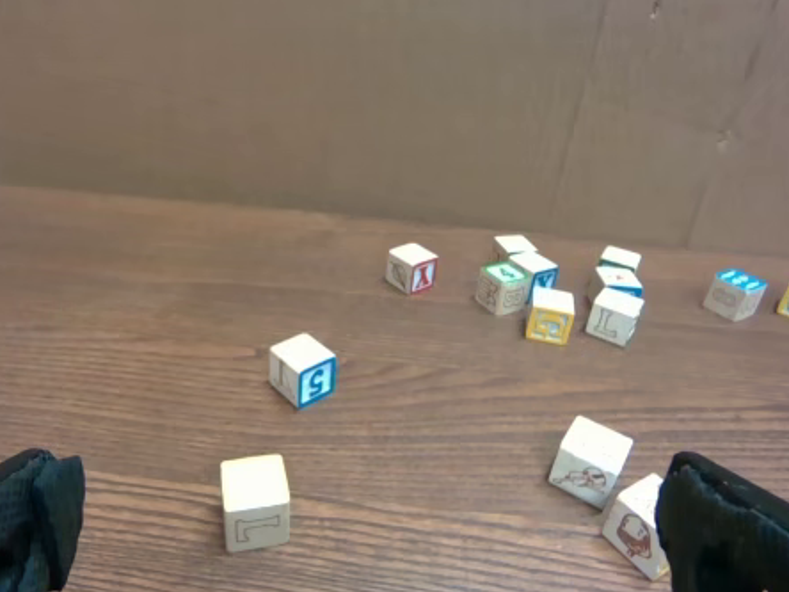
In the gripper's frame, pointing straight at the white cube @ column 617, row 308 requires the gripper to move down.
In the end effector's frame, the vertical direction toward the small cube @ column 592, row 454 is down.
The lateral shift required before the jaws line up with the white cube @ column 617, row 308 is 202 millimeters right.
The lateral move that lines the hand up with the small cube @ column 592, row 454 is 127 millimeters right.
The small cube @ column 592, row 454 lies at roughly 298 millimeters from the camera.
